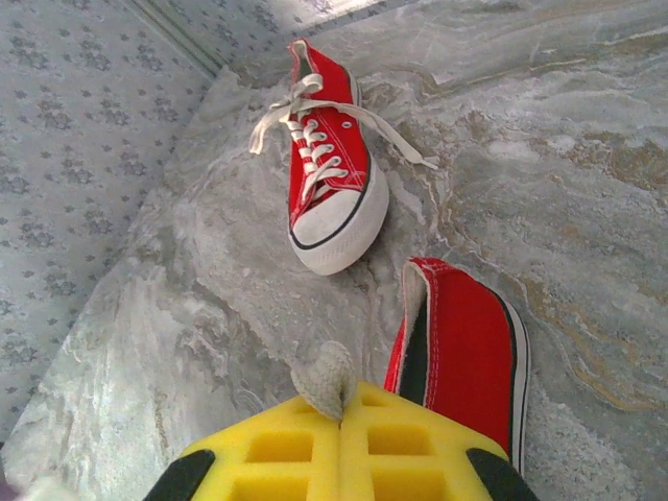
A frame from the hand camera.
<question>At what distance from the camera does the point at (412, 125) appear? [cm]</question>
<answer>It's about 35.5 centimeters away.</answer>
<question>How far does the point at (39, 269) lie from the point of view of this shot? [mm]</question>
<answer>Around 635 millimeters.</answer>
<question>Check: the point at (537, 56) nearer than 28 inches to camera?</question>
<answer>yes</answer>
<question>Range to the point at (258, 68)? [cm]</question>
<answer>I'd say 62.8 centimeters.</answer>
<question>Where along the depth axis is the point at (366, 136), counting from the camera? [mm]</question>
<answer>It's roughly 388 millimeters from the lens.</answer>
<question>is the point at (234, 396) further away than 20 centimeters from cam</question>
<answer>yes</answer>
